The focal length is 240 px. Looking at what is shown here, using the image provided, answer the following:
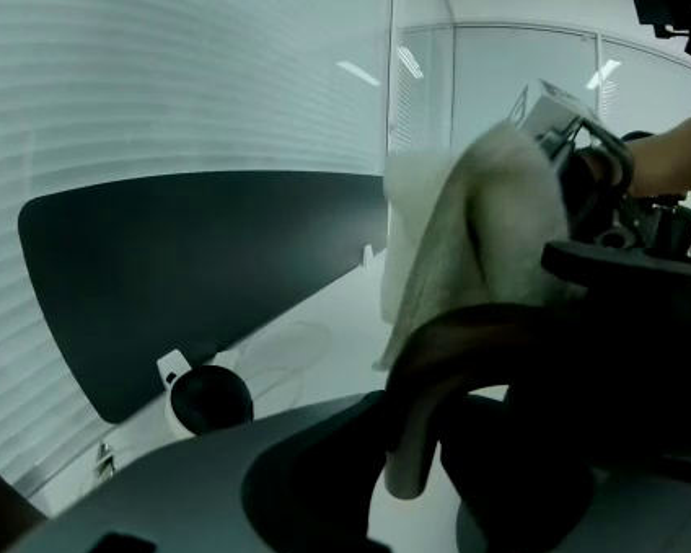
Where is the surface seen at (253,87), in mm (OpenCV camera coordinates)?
(-168, -306, 355)

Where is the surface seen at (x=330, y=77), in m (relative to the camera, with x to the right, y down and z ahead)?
(-0.059, -0.451, 0.484)

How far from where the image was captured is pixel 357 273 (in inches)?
25.47

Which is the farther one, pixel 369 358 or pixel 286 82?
pixel 286 82

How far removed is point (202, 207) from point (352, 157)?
0.449 meters

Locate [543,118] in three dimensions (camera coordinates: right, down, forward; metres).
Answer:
(0.141, -0.123, 0.126)

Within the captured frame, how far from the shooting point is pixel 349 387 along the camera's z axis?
292mm

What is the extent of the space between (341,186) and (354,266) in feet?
0.712

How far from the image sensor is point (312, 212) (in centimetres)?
48.8

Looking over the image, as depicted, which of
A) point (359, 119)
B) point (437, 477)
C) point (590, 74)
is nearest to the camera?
point (437, 477)

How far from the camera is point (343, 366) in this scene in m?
0.330

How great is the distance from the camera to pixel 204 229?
312 mm

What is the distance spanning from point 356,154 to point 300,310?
44.2cm

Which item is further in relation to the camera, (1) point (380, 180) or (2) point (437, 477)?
(1) point (380, 180)

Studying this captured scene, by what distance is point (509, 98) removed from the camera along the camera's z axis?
1.250 m

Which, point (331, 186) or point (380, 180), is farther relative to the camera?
point (380, 180)

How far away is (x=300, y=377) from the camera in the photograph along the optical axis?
31.8 centimetres

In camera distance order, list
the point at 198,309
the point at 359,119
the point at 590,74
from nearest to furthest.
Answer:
1. the point at 198,309
2. the point at 359,119
3. the point at 590,74

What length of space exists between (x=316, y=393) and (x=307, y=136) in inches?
18.74

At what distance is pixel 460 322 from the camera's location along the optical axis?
7.5 centimetres

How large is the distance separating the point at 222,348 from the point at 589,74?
96.11 inches

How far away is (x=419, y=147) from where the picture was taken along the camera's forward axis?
3.421ft

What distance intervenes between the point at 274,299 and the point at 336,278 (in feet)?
0.639
